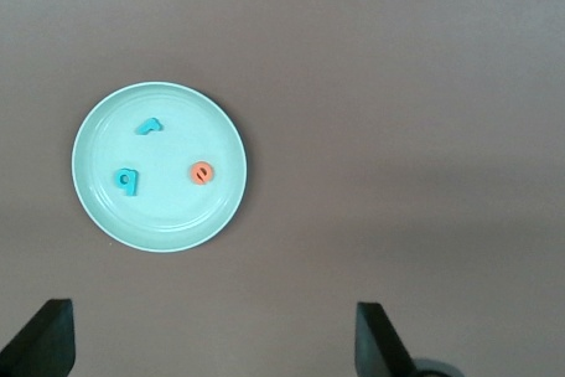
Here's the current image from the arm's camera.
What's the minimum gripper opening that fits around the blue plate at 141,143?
Just about 0.198 metres.

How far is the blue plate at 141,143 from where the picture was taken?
The blue plate at 141,143 sits about 0.560 metres away.

